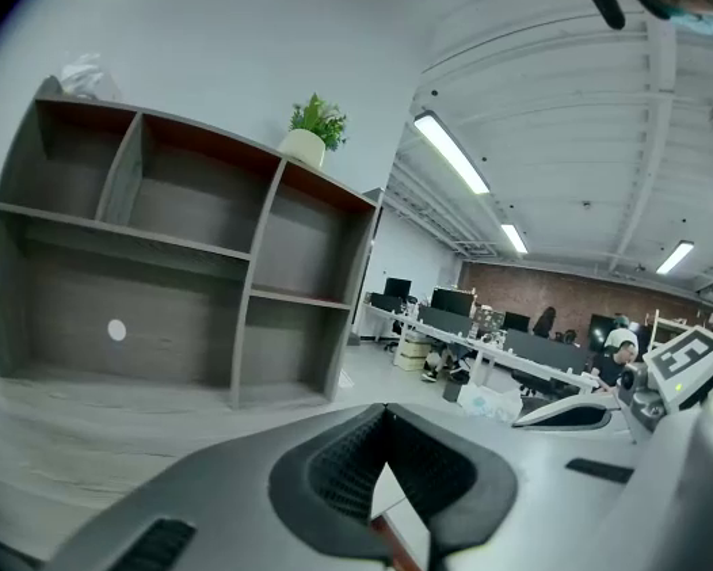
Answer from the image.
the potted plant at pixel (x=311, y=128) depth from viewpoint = 41 centimeters
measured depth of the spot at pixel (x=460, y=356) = 261 centimeters
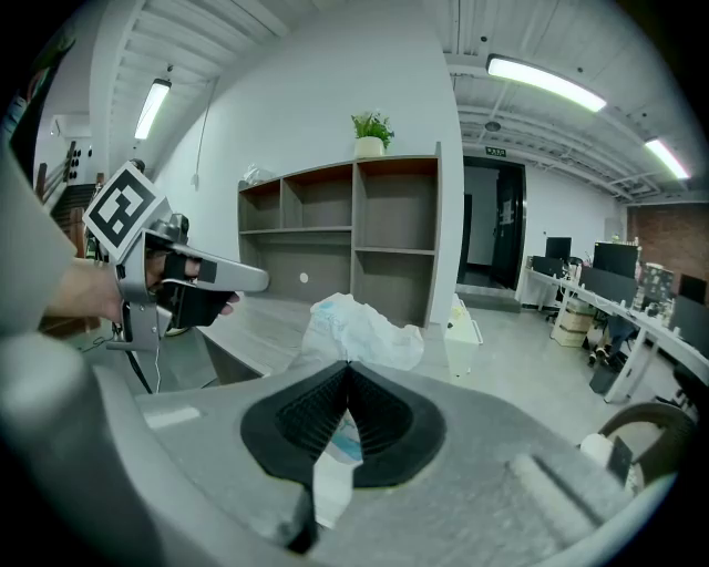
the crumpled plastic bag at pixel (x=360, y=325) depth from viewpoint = 13 centimeters
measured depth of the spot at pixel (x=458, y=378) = 86 centimeters
